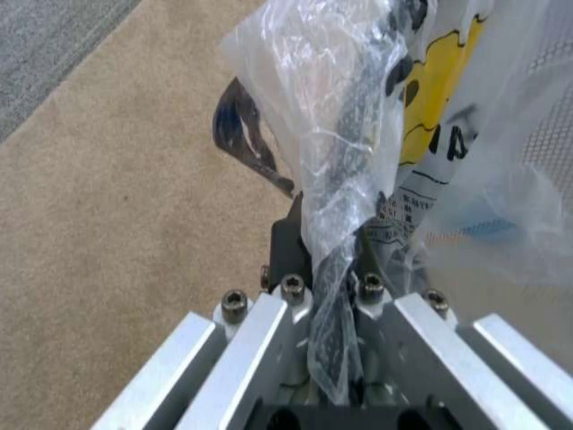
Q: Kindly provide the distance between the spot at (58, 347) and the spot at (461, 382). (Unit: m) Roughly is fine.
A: 0.47 m.
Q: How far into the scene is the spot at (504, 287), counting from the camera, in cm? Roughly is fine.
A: 22 cm.
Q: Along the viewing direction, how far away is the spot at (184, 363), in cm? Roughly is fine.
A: 7 cm.
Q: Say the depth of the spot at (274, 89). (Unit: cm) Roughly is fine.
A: 10 cm.
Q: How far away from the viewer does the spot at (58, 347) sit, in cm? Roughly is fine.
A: 38 cm.
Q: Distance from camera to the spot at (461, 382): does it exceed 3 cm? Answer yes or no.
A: Yes.
